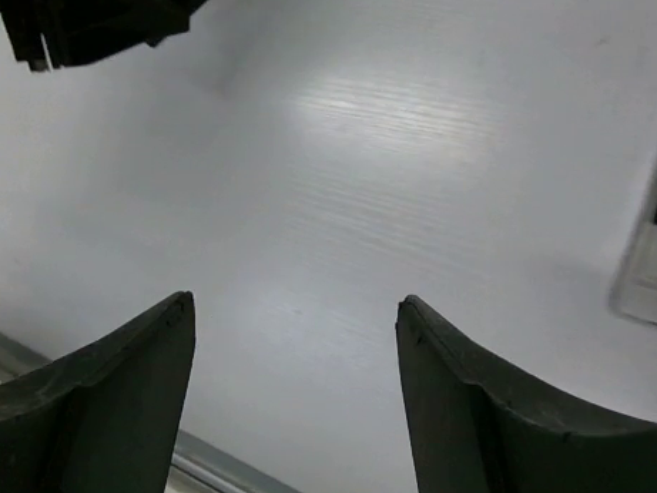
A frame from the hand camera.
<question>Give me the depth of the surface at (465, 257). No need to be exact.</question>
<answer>about 34 cm</answer>
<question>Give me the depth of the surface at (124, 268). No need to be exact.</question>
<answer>about 47 cm</answer>
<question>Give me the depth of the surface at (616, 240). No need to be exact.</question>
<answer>about 31 cm</answer>
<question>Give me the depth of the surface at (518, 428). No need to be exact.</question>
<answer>about 6 cm</answer>
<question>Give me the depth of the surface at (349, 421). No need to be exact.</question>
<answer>about 40 cm</answer>
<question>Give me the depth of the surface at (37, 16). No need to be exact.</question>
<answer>about 28 cm</answer>
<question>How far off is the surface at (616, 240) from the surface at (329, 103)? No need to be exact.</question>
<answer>about 19 cm</answer>
